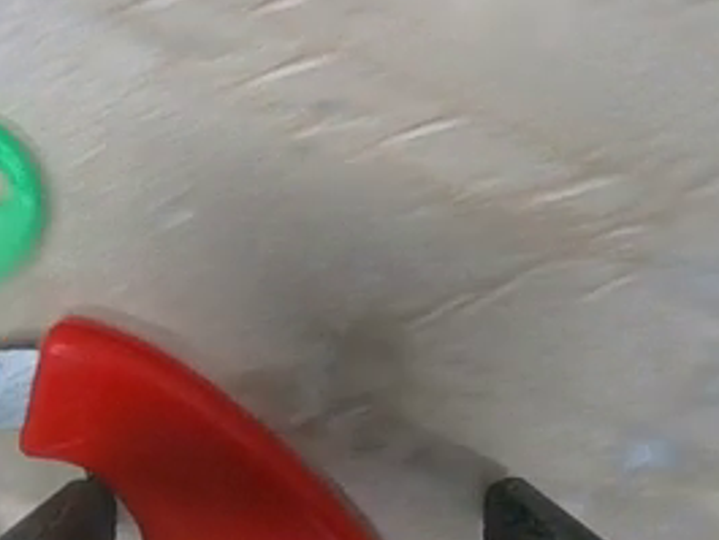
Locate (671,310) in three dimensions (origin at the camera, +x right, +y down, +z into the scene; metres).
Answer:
(0.039, 0.005, 0.135)

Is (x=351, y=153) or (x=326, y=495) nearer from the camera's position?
(x=351, y=153)

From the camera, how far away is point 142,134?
123 mm

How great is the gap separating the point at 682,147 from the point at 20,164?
7.6cm

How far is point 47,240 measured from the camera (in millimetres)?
128

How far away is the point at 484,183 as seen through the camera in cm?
12.7

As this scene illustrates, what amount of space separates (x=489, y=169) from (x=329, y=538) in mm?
55

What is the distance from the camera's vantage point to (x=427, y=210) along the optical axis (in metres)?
0.13

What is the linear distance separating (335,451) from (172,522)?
25mm

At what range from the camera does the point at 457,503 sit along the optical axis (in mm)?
149

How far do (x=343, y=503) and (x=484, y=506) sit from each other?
0.02 m

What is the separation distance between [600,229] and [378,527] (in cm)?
5.3

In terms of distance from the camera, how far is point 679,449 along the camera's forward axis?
14.6cm

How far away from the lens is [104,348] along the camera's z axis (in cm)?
13.2

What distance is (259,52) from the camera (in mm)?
119

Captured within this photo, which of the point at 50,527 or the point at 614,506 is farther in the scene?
the point at 614,506

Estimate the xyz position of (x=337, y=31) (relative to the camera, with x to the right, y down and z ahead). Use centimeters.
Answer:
(-0.2, -2.5, 11.8)

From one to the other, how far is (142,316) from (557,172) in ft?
0.17

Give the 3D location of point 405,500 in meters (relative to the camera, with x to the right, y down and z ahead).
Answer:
(0.006, 0.033, 0.149)

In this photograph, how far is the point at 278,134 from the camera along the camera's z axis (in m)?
0.12
